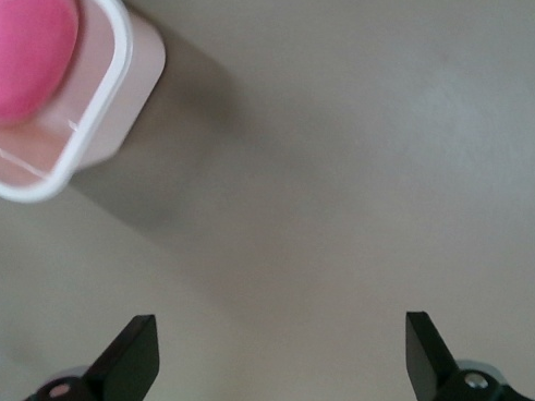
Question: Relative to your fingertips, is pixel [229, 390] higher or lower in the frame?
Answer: lower

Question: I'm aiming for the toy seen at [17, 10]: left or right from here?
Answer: left

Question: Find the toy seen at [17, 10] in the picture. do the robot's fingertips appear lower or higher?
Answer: lower

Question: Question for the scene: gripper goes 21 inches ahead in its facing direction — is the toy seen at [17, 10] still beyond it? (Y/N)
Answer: N

